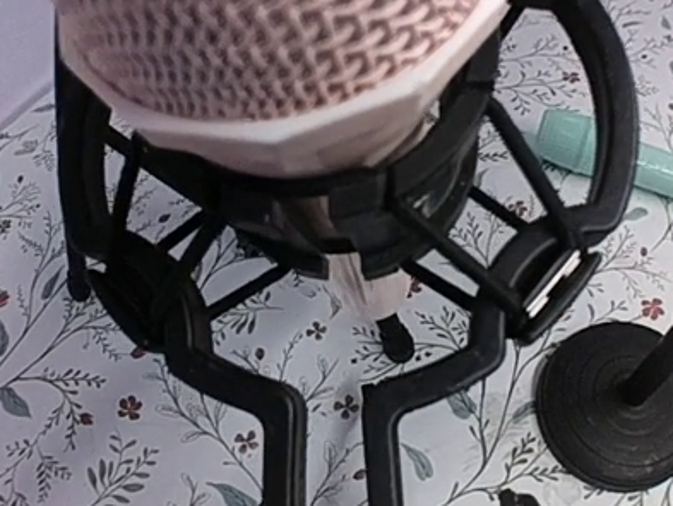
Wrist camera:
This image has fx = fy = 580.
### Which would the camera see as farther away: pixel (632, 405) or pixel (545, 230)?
pixel (632, 405)

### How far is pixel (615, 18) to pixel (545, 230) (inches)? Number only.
24.3

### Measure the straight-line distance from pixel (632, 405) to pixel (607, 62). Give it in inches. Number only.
10.9

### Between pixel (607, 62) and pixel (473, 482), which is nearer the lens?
pixel (607, 62)

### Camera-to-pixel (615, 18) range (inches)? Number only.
22.1

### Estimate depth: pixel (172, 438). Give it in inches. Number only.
13.1

